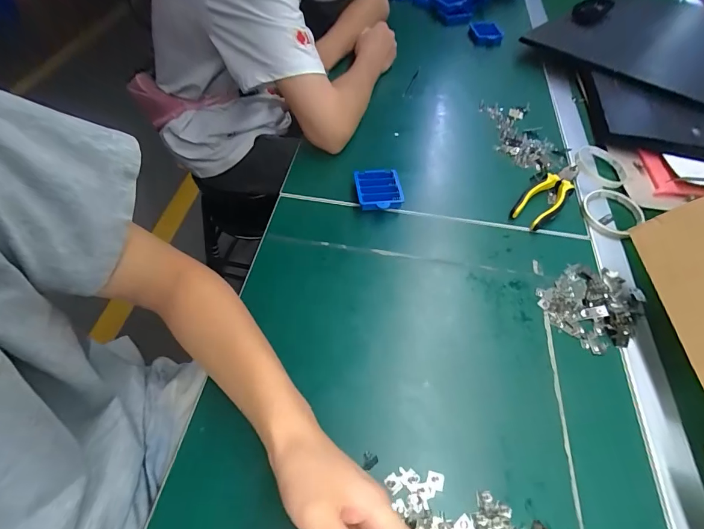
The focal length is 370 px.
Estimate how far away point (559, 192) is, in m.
0.535
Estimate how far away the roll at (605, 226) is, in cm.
53.1
